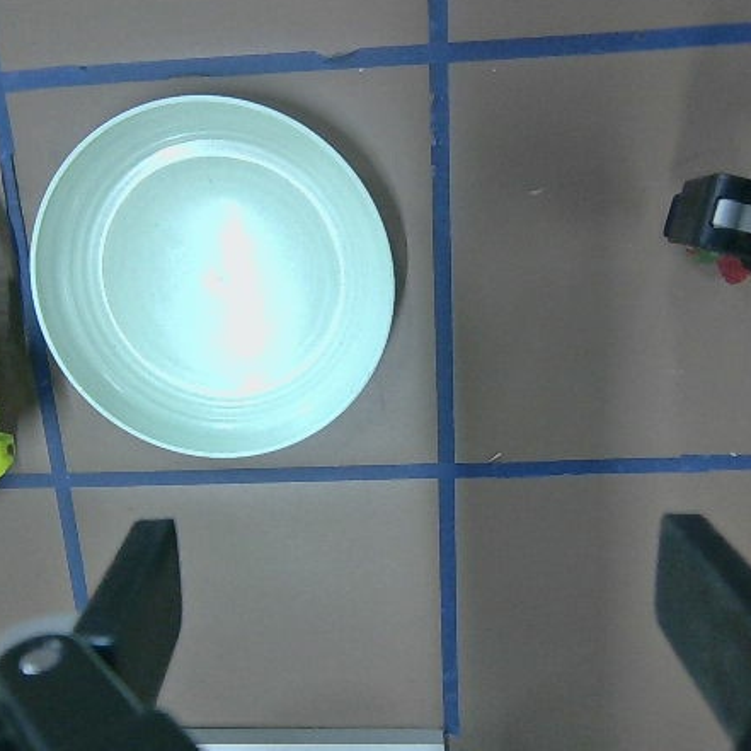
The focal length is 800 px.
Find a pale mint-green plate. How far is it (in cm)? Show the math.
Pixel: (215, 273)
Endpoints: (31, 275), (392, 275)
Span in the image = 392 - 31 = 361 px
Physical span: about 19.5 cm
Depth = focal length * physical span / span in the image = 800 * 19.5 / 361 = 43.2 cm
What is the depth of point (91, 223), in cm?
43.4
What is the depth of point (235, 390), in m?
0.460
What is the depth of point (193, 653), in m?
0.526
